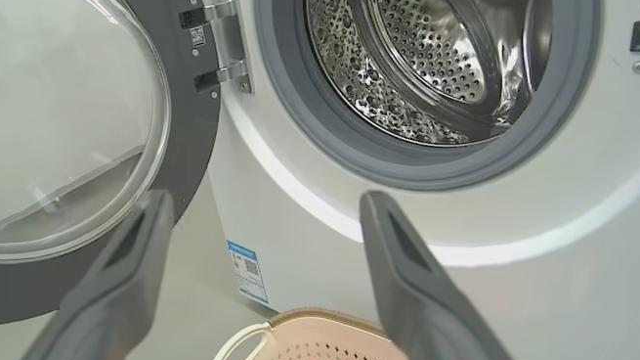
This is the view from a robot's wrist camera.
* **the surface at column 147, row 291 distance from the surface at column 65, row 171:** 417 millimetres
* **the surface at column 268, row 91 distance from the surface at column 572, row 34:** 332 millimetres
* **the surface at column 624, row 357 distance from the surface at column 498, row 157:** 218 millimetres
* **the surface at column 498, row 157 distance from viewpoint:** 475 millimetres
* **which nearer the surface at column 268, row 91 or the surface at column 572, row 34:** the surface at column 572, row 34
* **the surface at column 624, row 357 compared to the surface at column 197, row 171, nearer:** the surface at column 624, row 357
